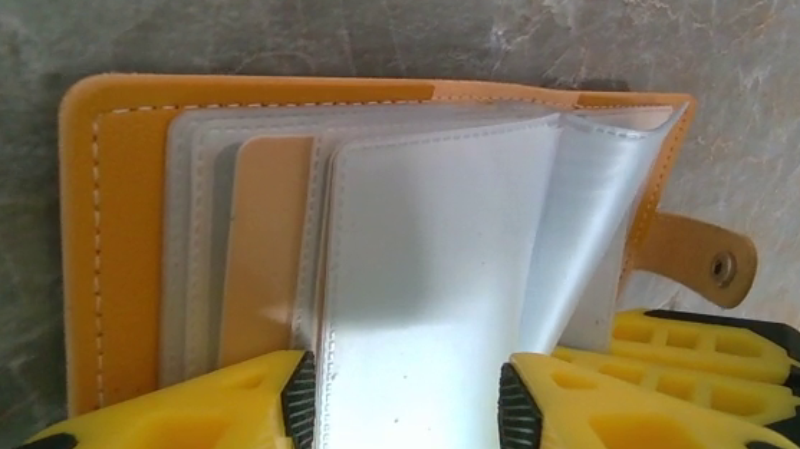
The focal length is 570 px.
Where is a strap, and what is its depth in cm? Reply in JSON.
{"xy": [700, 254], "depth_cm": 14.8}
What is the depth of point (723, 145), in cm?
22.2
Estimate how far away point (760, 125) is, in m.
0.24
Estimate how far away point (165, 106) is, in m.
0.07
